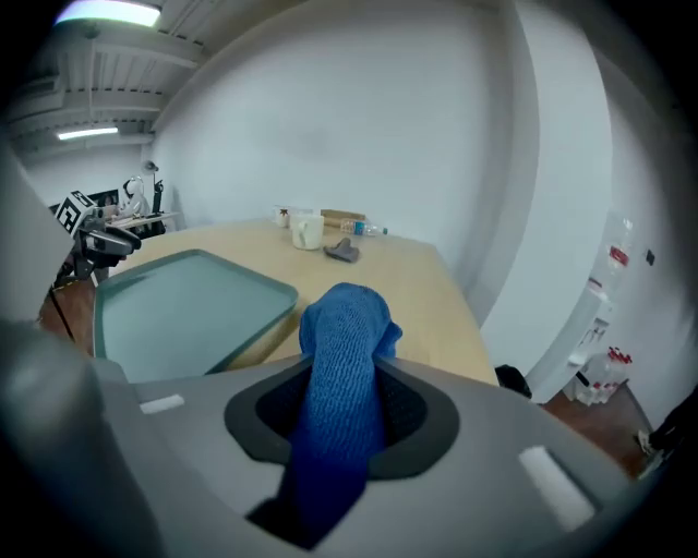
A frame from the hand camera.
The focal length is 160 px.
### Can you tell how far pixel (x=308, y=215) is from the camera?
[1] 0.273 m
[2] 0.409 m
2

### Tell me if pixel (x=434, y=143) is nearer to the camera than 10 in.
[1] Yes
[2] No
2

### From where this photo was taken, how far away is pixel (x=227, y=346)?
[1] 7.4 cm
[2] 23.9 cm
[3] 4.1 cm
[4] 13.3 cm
4

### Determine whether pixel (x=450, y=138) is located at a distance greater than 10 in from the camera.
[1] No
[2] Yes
2

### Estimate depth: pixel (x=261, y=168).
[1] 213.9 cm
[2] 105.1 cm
2

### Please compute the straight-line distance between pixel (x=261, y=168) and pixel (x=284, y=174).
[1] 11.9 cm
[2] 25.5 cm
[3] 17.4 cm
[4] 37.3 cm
2

